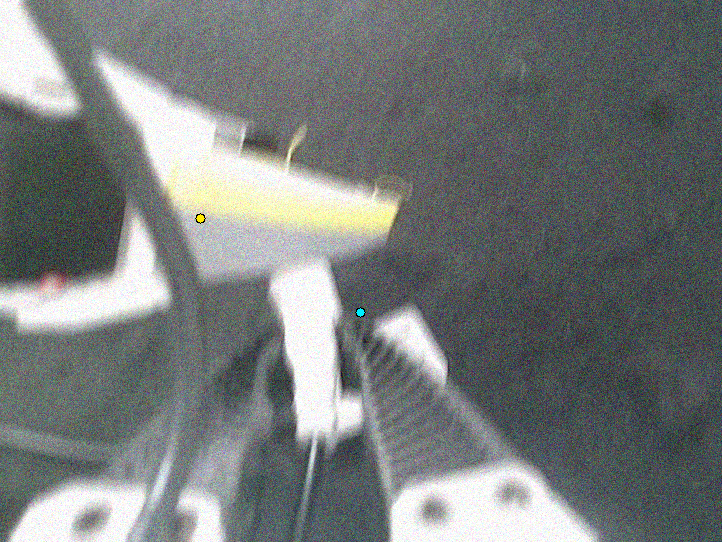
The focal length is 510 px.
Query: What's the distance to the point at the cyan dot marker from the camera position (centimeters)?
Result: 22.0
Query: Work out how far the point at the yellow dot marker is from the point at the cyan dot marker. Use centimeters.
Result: 12.3
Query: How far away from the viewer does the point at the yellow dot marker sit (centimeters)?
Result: 10.6
